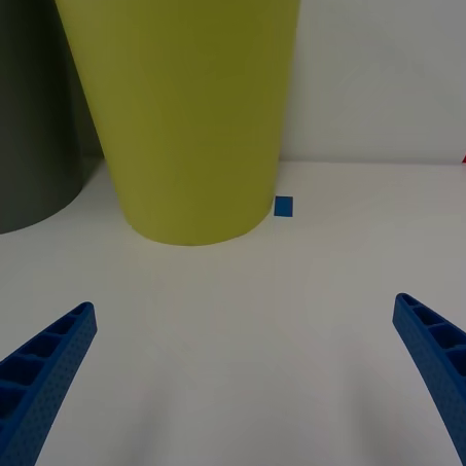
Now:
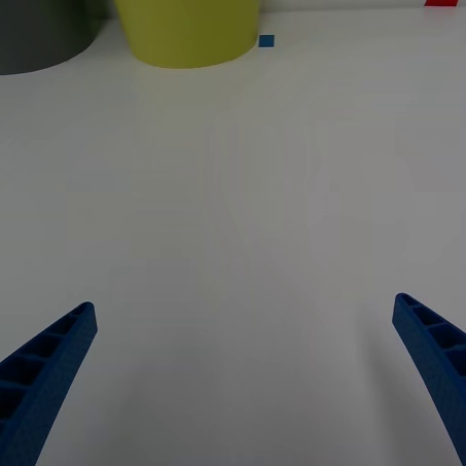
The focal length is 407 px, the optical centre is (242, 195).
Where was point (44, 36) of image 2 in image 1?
[18, 195]
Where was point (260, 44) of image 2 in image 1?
[276, 211]
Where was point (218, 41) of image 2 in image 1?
[226, 218]
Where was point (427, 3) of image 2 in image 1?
[465, 160]
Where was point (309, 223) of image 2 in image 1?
out of view
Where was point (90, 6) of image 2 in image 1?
[85, 144]
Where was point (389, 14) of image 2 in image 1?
[424, 173]
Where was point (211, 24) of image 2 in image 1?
[218, 201]
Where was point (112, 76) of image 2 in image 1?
[93, 251]
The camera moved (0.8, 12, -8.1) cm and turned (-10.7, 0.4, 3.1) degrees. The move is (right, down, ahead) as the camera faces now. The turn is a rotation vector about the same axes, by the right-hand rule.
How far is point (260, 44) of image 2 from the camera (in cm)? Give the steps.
Same point in image 1: (276, 211)
Lens distortion: small
With the camera's turn undone = (276, 211) rotated by (10.7, -0.4, -3.1) degrees = (272, 133)
Shift in y = 133 - 44 = 89 px
Pixels from centre = 133 - 195 = -62 px
Depth = (focal length · move down - pixels from centre · move ahead) / shift = (407 · 12 - (-62) · (-8.1)) / 89 = (4884 - 502.2) / 89 = 4381.8 / 89 = 49.2 cm
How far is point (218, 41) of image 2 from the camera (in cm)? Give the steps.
Same point in image 1: (226, 218)
Lens distortion: small
With the camera's turn undone = (226, 218) rotated by (10.7, -0.4, -3.1) degrees = (222, 143)
Shift in y = 143 - 41 = 102 px
Pixels from centre = 143 - 195 = -52 px
Depth = (focal length · move down - pixels from centre · move ahead) / shift = (407 · 12 - (-52) · (-8.1)) / 102 = (4884 - 421.2) / 102 = 4462.8 / 102 = 43.8 cm
